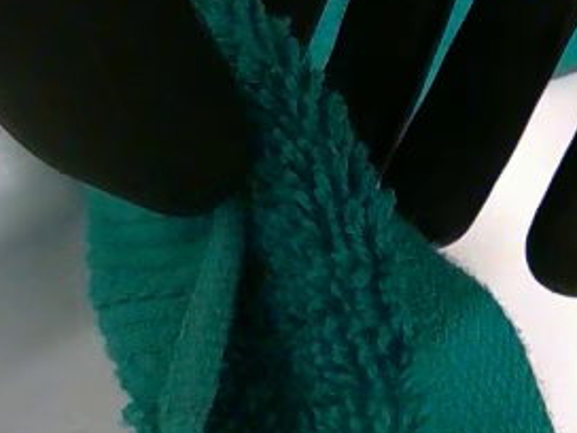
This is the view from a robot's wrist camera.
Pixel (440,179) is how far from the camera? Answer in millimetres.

~133mm

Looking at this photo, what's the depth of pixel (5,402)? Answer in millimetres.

~142mm

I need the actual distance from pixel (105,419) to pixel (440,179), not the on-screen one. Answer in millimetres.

~73mm

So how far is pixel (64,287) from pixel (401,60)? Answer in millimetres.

~76mm

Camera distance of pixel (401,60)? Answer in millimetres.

~135mm

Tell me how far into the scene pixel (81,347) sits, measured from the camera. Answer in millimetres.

~155mm

